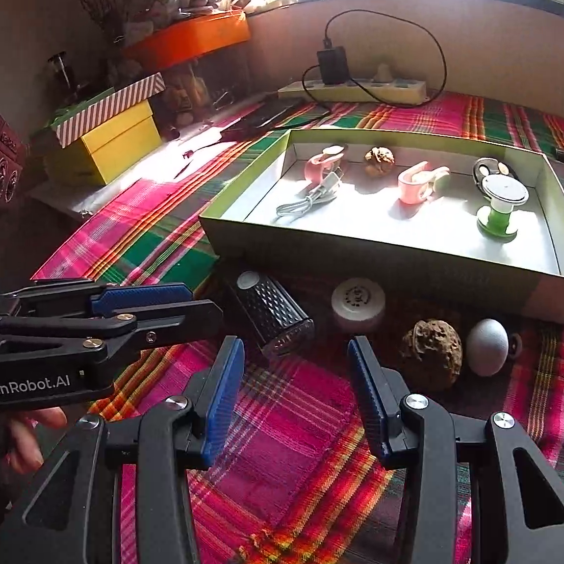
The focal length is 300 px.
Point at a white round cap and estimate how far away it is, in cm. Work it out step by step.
Position in the image: (358, 299)
Endpoints: (331, 305), (385, 305)
Span in pixels = 385 - 331 = 54 px
Physical span ≈ 2.6 cm
Depth = focal length × physical span / span in pixels = 300 × 2.6 / 54 = 14.4 cm
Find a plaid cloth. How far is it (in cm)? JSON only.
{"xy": [295, 497], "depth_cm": 10.0}
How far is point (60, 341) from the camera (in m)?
0.075
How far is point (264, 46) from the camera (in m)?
0.540
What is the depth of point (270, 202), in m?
0.250
